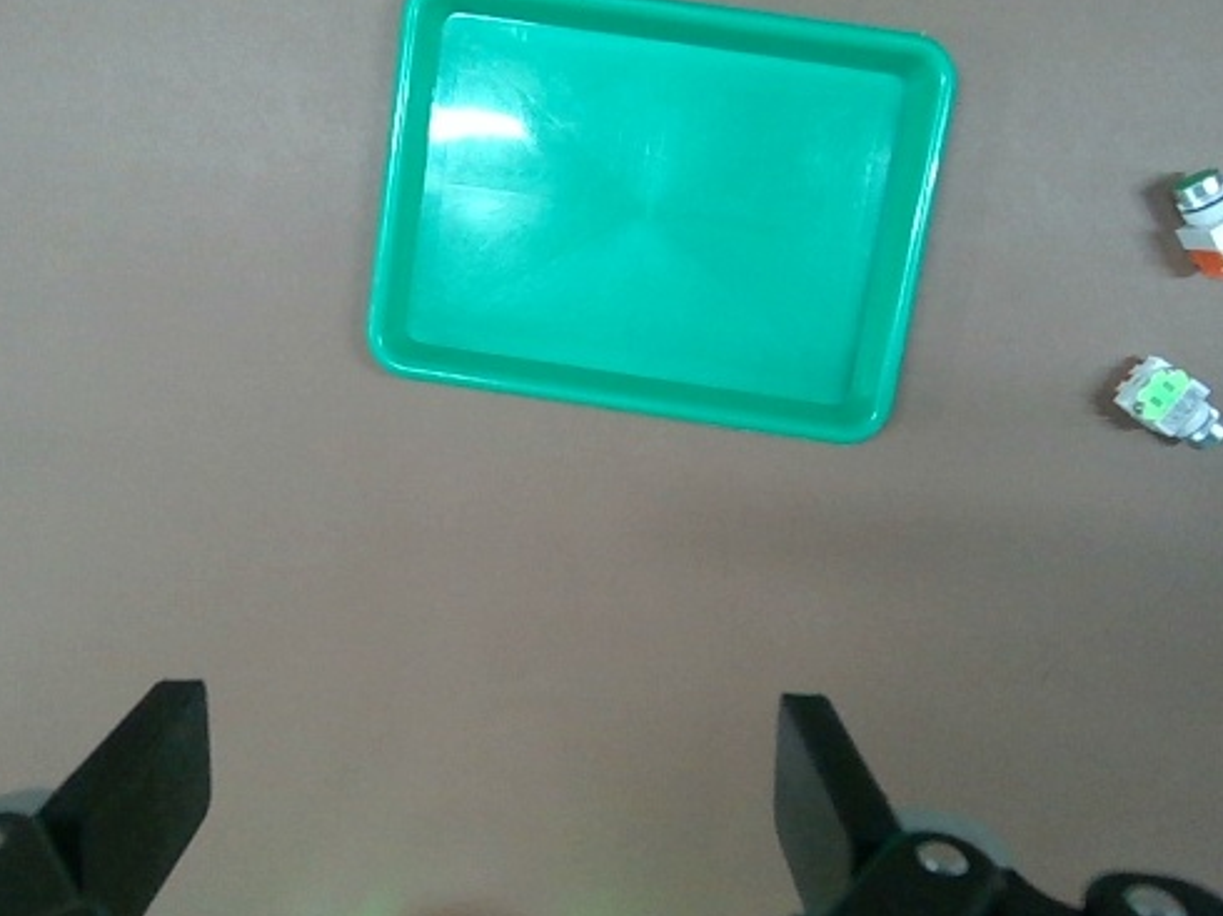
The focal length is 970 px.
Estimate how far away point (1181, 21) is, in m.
0.588
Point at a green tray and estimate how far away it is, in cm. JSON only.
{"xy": [660, 203], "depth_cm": 62.1}
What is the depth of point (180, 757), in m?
0.141
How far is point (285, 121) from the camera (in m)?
0.625
